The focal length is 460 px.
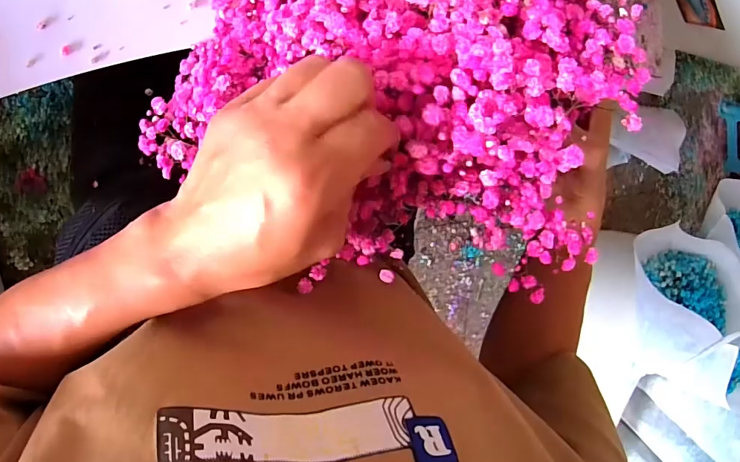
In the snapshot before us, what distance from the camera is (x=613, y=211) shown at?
1.48m

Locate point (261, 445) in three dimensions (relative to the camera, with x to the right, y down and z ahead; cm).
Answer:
(-4.4, 9.3, 17.9)

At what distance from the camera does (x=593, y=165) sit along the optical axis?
0.32 m

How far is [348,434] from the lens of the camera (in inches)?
7.62

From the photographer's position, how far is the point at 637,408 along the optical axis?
105.6 centimetres

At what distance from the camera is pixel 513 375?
15.72 inches

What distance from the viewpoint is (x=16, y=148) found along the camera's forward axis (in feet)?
2.44

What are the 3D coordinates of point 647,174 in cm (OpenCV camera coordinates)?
(112.0, -22.6, 157.1)

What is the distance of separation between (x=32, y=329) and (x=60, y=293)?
0.03 meters

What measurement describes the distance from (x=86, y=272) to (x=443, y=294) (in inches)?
45.40

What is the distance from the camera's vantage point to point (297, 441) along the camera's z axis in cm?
18.6

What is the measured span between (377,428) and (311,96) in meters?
0.15

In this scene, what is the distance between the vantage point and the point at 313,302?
0.27m

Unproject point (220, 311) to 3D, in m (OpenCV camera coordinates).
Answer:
(-0.084, 0.046, 0.248)

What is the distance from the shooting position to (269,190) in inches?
7.34
